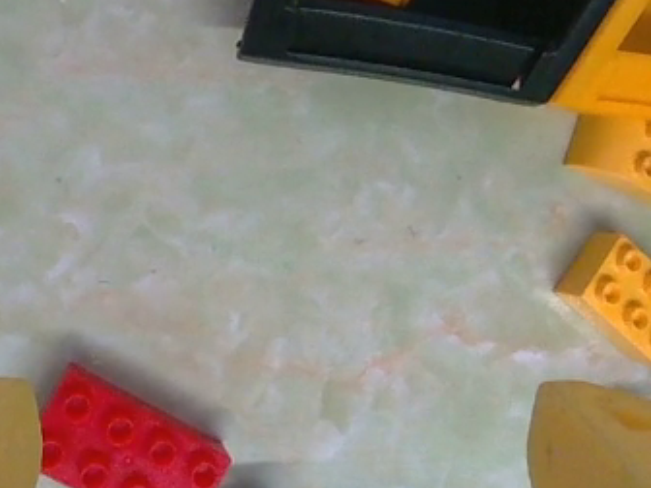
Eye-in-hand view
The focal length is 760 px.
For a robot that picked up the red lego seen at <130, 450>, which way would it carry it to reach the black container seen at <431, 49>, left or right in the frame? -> right
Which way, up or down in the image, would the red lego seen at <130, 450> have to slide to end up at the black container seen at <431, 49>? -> up
